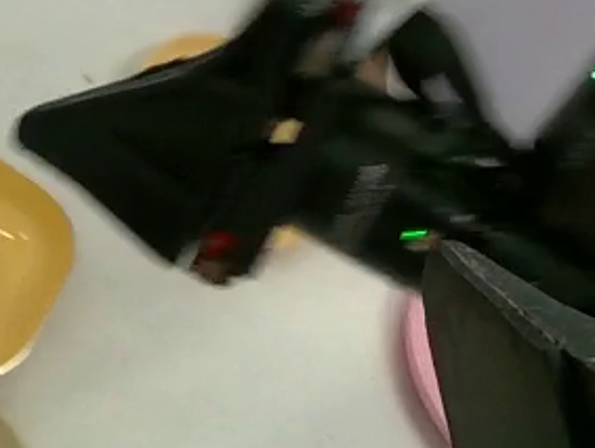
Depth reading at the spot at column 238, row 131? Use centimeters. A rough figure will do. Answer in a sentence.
From where the picture was taken, the spot at column 238, row 131 is about 25 centimeters away.
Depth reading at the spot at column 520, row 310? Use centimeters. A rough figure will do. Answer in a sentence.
From where the picture was taken, the spot at column 520, row 310 is about 11 centimeters away.
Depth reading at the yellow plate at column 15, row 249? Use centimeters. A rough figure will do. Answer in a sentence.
From where the picture was taken, the yellow plate at column 15, row 249 is about 53 centimeters away.
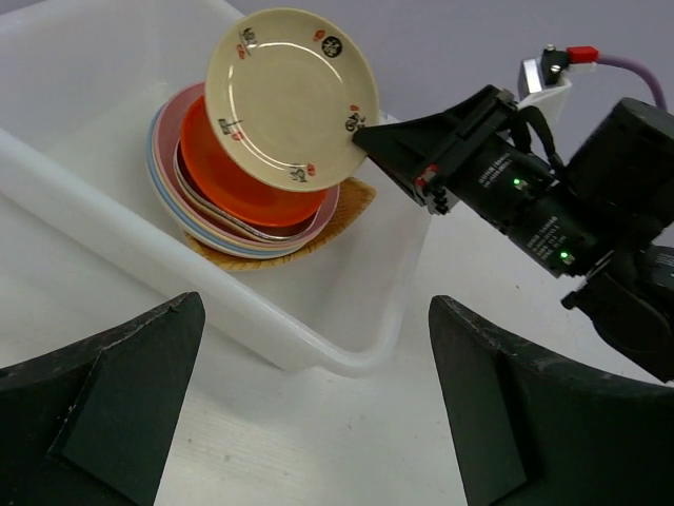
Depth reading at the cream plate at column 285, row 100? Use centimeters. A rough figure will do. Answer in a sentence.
From where the picture was taken, the cream plate at column 285, row 100 is about 36 centimeters away.
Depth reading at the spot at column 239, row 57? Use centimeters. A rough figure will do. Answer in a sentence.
From where the picture was taken, the spot at column 239, row 57 is about 34 centimeters away.
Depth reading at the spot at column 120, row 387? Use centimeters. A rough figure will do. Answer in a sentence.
From where the picture was taken, the spot at column 120, row 387 is about 9 centimeters away.
